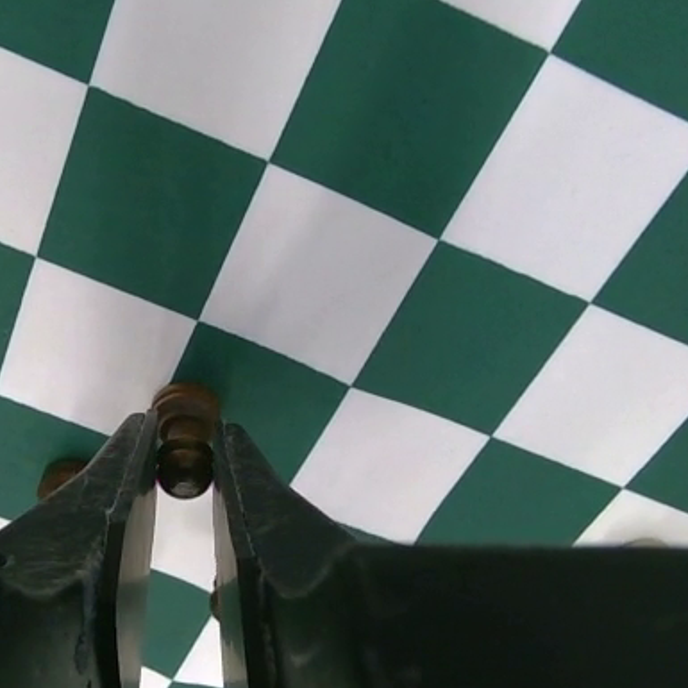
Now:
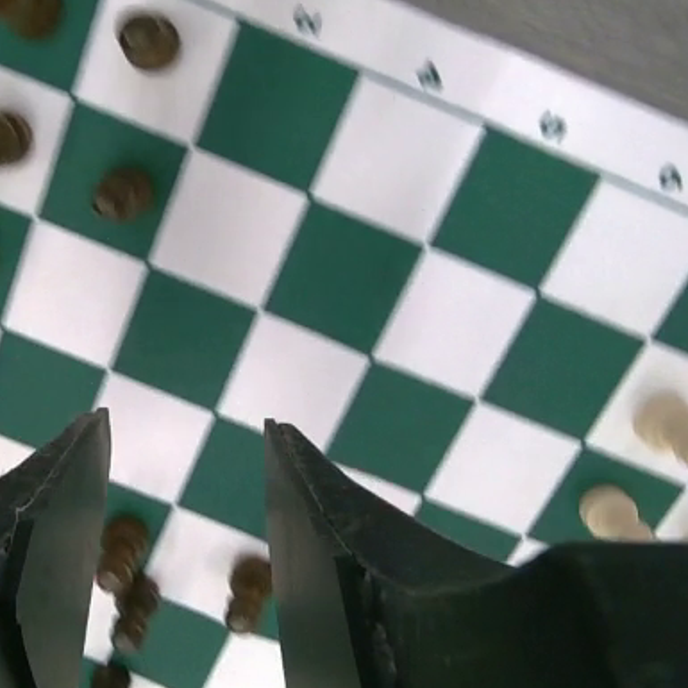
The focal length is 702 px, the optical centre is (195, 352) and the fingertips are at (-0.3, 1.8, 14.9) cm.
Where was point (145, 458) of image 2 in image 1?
[98, 385]
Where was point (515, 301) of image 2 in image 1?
[675, 156]
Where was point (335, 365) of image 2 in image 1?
[383, 253]
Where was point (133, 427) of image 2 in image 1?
[76, 343]
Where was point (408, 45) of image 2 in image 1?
out of view
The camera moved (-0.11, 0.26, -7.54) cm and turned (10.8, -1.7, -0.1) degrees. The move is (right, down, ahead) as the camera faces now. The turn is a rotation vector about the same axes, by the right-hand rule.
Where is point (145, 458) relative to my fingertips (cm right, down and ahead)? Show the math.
Same point in image 1: (98, 385)
Lens distortion: small
Corrected for the turn = (98, 385) rotated by (-10.8, 1.7, 0.1) degrees = (117, 520)
Shift in y = 520 - 458 = 62 px
Pixels from centre = 520 - 352 = 168 px
Depth = (focal length × move down - pixels from centre × move ahead) / shift = (702 × 0.26 - 168 × (-7.54)) / 62 = (182.52 - (-1266.72)) / 62 = 1449.24 / 62 = 23.4 cm
Right of the camera = (x - centre x) × depth / focal length = (145 - 195) × 23.4 / 702 = -1.7 cm
Down from the camera = (y - centre y) × depth / focal length = (458 - 352) × 23.4 / 702 = 3.5 cm
Offset = (right, down, depth) - fingertips = (-1.7, 3.5, 23.4) - (-0.3, 1.8, 14.9) = (-1.4, 1.7, 8.5) cm
Between the fingers? no
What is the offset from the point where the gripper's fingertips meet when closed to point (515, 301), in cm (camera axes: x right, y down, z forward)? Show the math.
Same point in image 1: (675, 156)
Lens distortion: small
Corrected for the turn = (675, 156) rotated by (-10.8, 1.7, 0.1) degrees = (689, 291)
Shift in x = 689 - 515 = 174 px
Pixels from centre = 689 - 195 = 494 px
Depth = (focal length × move right - pixels from centre × move ahead) / shift = (702 × (-0.11) - 494 × (-7.54)) / 174 = (-77.22 - (-3724.76)) / 174 = 3647.54 / 174 = 21.0 cm
Right of the camera = (x - centre x) × depth / focal length = (515 - 195) × 21.0 / 702 = 9.6 cm
Down from the camera = (y - centre y) × depth / focal length = (301 - 352) × 21.0 / 702 = -1.5 cm
Offset = (right, down, depth) - fingertips = (9.6, -1.5, 21.0) - (-0.3, 1.8, 14.9) = (9.9, -3.3, 6.1) cm
Between the fingers? no
